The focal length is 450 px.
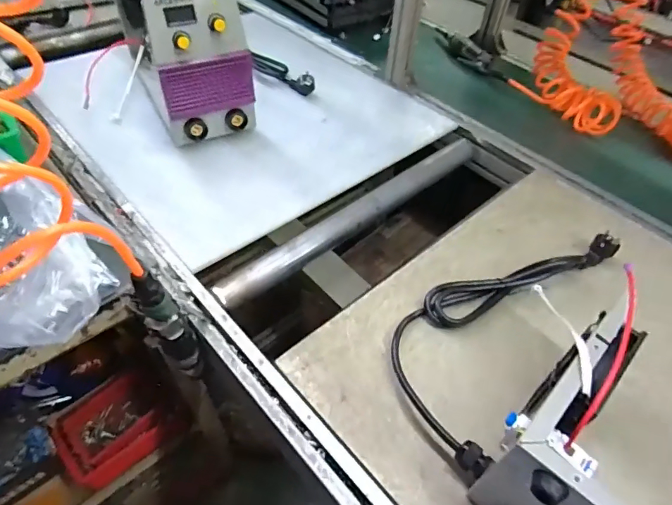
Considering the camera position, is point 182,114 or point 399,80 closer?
point 182,114

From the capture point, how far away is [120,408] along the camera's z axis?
0.848 m

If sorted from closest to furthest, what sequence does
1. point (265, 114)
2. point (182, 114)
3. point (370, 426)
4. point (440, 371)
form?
1. point (370, 426)
2. point (440, 371)
3. point (182, 114)
4. point (265, 114)

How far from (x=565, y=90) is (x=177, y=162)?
77.9 centimetres

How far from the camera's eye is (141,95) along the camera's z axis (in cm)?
91.3

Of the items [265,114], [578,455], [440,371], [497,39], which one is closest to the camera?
[578,455]

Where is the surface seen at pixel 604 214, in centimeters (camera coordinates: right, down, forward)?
(45.9, -6.5, 75.6)

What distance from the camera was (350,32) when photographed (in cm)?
116.4

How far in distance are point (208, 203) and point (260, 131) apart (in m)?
0.222

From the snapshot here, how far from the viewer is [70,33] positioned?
3.756 feet

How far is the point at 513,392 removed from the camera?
1.711 ft

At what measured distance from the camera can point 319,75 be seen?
1001 millimetres

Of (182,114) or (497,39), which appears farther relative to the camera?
(497,39)

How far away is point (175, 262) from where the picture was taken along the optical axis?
2.092 feet

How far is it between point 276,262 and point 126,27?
0.673 metres

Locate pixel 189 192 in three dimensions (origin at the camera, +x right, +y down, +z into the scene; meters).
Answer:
(-0.237, -0.097, 0.733)

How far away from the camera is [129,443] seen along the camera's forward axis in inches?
31.26

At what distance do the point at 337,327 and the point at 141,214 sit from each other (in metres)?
0.363

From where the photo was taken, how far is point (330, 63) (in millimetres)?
1049

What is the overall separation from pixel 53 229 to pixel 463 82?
1040mm

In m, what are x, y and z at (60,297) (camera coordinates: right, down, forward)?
(-0.337, 0.056, 0.555)

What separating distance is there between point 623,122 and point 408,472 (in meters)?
0.946

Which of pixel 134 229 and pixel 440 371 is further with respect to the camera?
pixel 134 229
